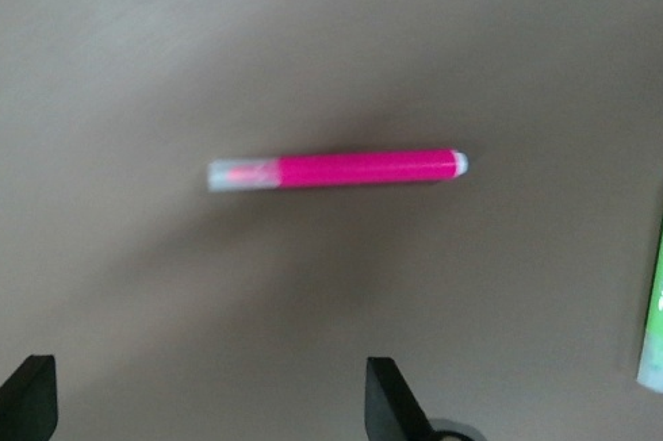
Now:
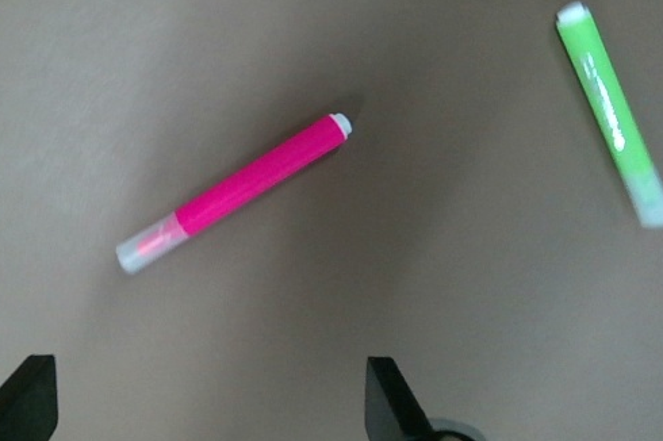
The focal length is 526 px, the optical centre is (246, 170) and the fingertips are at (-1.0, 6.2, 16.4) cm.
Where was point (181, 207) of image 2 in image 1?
[283, 157]
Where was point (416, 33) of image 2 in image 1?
[558, 122]
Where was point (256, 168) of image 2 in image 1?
[363, 160]
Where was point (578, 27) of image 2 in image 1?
out of view
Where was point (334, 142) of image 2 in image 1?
[445, 175]
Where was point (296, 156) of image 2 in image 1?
[408, 169]
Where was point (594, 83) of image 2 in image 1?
out of view
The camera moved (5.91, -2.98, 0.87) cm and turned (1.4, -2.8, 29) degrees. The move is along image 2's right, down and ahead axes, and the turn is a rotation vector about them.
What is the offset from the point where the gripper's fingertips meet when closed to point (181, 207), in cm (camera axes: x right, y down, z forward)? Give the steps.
Same point in image 1: (283, 157)
Lens distortion: small
Corrected for the turn = (283, 157) rotated by (-1.4, 2.8, -29) degrees = (300, 147)
Shift in x = 300 - 181 = 119 px
Pixels from centre = 300 - 246 = 54 px
Depth = (focal length * move right - pixels from centre * move ahead) / shift = (526 * 5.91 - 54 * 0.87) / 119 = (3108.66 - 46.98) / 119 = 3061.68 / 119 = 25.7 cm
Right of the camera = (x - centre x) * depth / focal length = (181 - 246) * 25.7 / 526 = -3.2 cm
Down from the camera = (y - centre y) * depth / focal length = (207 - 170) * 25.7 / 526 = 1.8 cm
From the fingertips = (right, down, depth) - fingertips = (-3.2, 1.8, 25.7) - (-1.0, 6.2, 16.4) = (-2.2, -4.4, 9.3) cm
Is that point where the fingertips would close? no
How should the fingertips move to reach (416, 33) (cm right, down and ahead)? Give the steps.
Same point in image 1: (558, 122)
Lens distortion: small
Corrected for the turn = (558, 122) rotated by (-1.4, 2.8, -29) degrees = (529, -22)
Shift in x = 529 - 416 = 113 px
Pixels from centre = 529 - 246 = 283 px
Depth = (focal length * move right - pixels from centre * move ahead) / shift = (526 * 5.91 - 283 * 0.87) / 113 = (3108.66 - 246.21) / 113 = 2862.45 / 113 = 25.3 cm
Right of the camera = (x - centre x) * depth / focal length = (416 - 246) * 25.3 / 526 = 8.2 cm
Down from the camera = (y - centre y) * depth / focal length = (33 - 170) * 25.3 / 526 = -6.6 cm
From the fingertips = (right, down, depth) - fingertips = (8.2, -6.6, 25.3) - (-1.0, 6.2, 16.4) = (9.2, -12.8, 8.9) cm
Is that point where the fingertips would close? no
